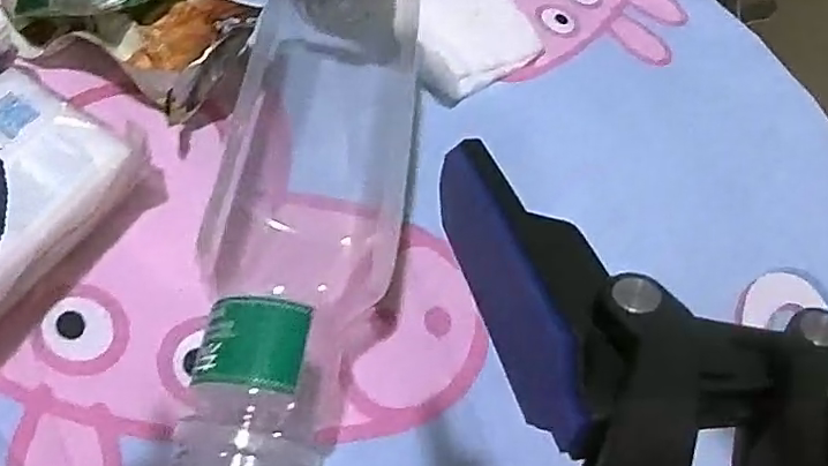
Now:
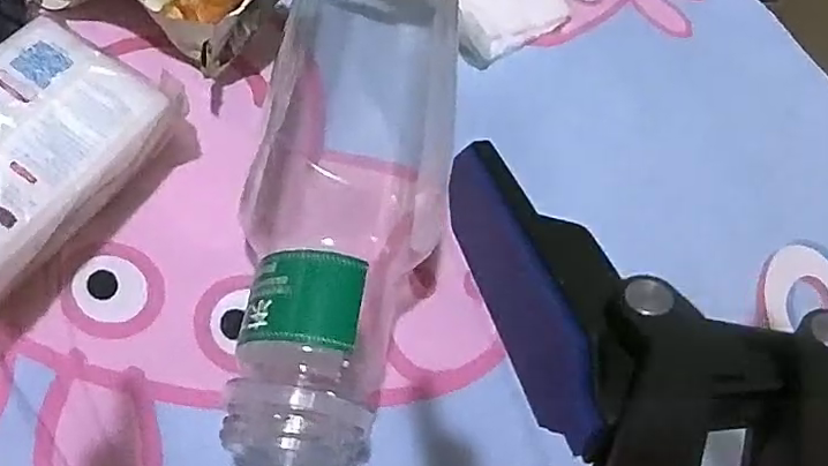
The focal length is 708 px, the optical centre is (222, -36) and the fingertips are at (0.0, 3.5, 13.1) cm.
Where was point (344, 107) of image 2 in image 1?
[308, 148]
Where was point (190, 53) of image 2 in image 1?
[158, 100]
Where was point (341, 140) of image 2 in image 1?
[305, 181]
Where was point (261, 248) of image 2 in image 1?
[214, 293]
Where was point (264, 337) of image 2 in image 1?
[213, 378]
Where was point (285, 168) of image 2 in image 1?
[251, 210]
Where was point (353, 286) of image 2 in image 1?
[298, 331]
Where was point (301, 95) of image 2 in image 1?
[266, 139]
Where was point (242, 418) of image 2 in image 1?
[192, 455]
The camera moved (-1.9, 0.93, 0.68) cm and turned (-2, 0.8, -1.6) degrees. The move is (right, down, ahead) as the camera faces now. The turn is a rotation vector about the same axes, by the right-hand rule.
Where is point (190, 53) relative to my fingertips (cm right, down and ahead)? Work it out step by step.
Match in image 1: (158, 100)
Lens distortion: small
Without the rotation = (158, 100) rotated by (2, -0.8, 1.6) degrees = (145, 73)
Parallax in x = 145 - 190 = -45 px
Pixels from centre = 145 - 222 = -77 px
Depth = (focal length * move right - pixels from centre * move ahead) / parallax = (708 * (-1.9) - (-77) * 0.68) / (-45) = (-1345.2 - (-52.36)) / (-45) = -1292.84 / (-45) = 28.7 cm
Right of the camera = (x - centre x) * depth / focal length = (190 - 222) * 28.7 / 708 = -1.3 cm
Down from the camera = (y - centre y) * depth / focal length = (53 - (-36)) * 28.7 / 708 = 3.6 cm
Offset = (right, down, depth) - fingertips = (-1.3, 3.6, 28.7) - (0.0, 3.5, 13.1) = (-1.3, 0.1, 15.6) cm
Between the fingers? no
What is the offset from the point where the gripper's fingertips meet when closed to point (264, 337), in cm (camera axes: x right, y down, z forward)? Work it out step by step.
Match in image 1: (213, 378)
Lens distortion: too large to triangulate
Depth ~ 16.7 cm
Right of the camera ~ 1.1 cm
Down from the camera ~ 9.8 cm
Offset = (right, down, depth) - fingertips = (1.1, 9.8, 16.7) - (0.0, 3.5, 13.1) = (1.1, 6.3, 3.6) cm
Between the fingers? no
